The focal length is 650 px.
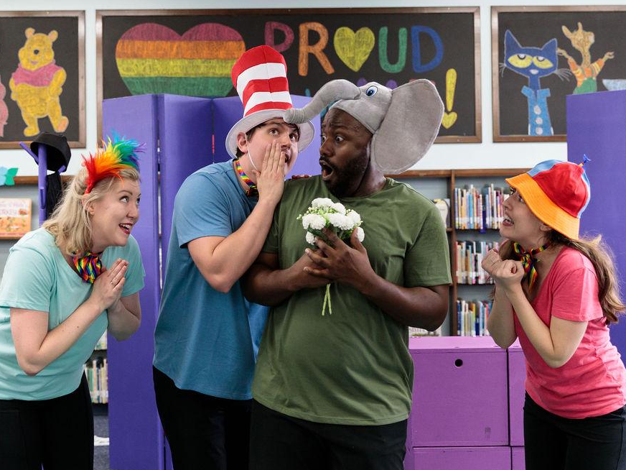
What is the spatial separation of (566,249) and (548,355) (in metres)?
0.31

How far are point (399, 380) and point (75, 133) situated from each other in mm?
4634

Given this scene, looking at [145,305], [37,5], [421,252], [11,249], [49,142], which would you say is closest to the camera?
[421,252]

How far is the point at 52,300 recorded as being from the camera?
1.85 meters

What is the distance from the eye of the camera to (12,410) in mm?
1841

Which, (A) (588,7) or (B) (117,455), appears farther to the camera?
(A) (588,7)

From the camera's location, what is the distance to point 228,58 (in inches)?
213

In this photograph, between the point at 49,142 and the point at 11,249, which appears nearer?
the point at 11,249

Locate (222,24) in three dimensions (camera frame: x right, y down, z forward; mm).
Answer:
(-759, -1768, 5427)

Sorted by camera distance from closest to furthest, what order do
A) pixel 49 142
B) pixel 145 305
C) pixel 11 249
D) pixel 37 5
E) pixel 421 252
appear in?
pixel 421 252 → pixel 11 249 → pixel 49 142 → pixel 145 305 → pixel 37 5

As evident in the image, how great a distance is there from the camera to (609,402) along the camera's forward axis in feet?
5.87

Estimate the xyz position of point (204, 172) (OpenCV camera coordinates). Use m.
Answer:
(-0.31, -0.17, 1.81)

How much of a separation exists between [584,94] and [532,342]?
7.65 ft

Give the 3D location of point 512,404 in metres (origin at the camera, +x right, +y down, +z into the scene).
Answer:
(0.89, 0.76, 2.91)

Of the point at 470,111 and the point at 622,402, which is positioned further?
the point at 470,111

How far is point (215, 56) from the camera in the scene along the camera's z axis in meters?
5.40

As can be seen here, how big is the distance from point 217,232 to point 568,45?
480cm

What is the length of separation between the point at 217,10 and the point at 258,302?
14.3ft

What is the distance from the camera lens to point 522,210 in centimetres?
190

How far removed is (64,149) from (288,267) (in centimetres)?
158

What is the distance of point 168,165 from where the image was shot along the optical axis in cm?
355

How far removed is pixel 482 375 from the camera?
9.56 feet

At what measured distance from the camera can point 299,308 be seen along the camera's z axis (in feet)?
5.16
